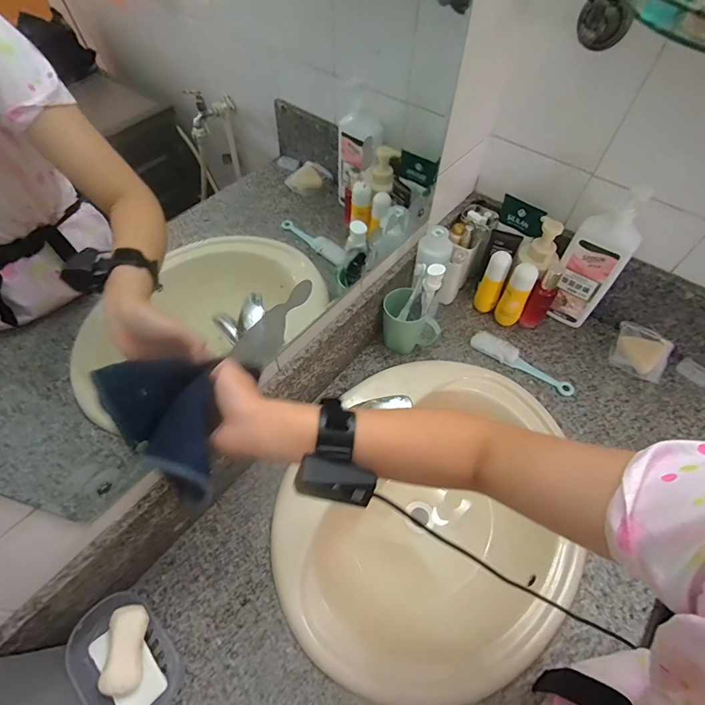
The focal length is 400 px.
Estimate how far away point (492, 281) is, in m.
0.795
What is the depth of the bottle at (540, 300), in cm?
78.9
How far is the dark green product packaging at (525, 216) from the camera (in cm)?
78.1
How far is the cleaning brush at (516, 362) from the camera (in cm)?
78.1
